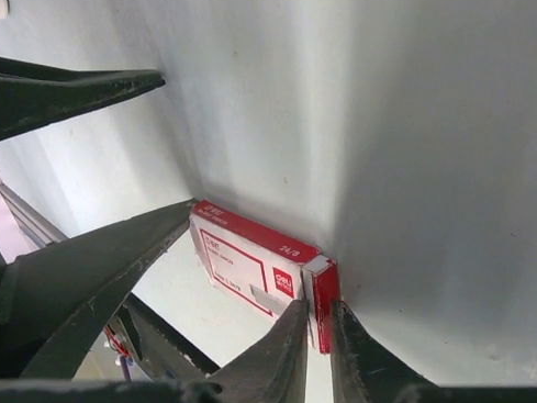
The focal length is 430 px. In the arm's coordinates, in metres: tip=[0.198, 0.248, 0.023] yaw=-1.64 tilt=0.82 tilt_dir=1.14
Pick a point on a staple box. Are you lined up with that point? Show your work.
Staple box: at (254, 265)
Where the gripper would land if it went straight down: (318, 307)
Error right in the image ≈ -0.028 m
Error up in the image ≈ 0.007 m
Image right, in the arm's axes = (cos(yaw), sin(yaw)) = (cos(-1.64), sin(-1.64)) = (-0.069, -0.998)
Image up, in the arm's axes = (-sin(yaw), cos(yaw)) = (0.998, -0.069)
Move = error right × image right + error up × image up = -0.028 × (-0.069, -0.998) + 0.007 × (0.998, -0.069) = (0.009, 0.027) m
Target = tip + move = (0.198, 0.248) + (0.009, 0.027) = (0.207, 0.275) m
Distance to move = √(0.009² + 0.027²) = 0.028 m
Lined up (within 0.02 m)? 0.028 ≥ 0.02, so no
